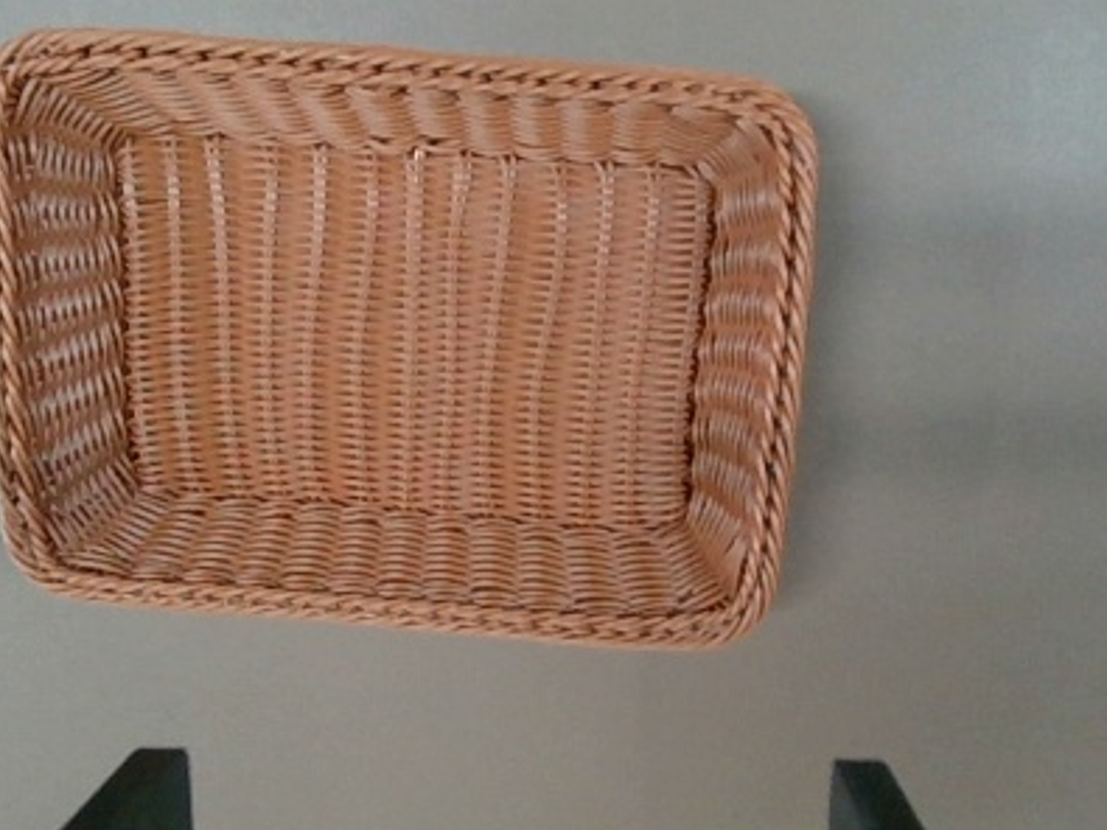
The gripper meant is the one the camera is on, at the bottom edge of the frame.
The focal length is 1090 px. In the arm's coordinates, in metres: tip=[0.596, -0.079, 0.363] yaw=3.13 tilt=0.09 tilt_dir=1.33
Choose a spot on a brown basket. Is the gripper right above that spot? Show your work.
Brown basket: at (376, 60)
Where the gripper would land: (575, 403)
Error right in the image ≈ -0.075 m
Error up in the image ≈ 0.152 m
Image right, in the arm's axes = (cos(yaw), sin(yaw)) = (cos(3.13), sin(3.13)) = (-1.000, 0.012)
Image up, in the arm's axes = (-sin(yaw), cos(yaw)) = (-0.012, -1.000)
Move = error right · image right + error up · image up = -0.075 · (-1.000, 0.012) + 0.152 · (-0.012, -1.000) = (0.073, -0.153) m
New position = tip + move = (0.596, -0.079) + (0.073, -0.153) = (0.669, -0.232) m
Length of the move = √(0.073² + (-0.153)²) = 0.170 m
Lined up (within 0.02 m)? 0.170 ≥ 0.02, so no
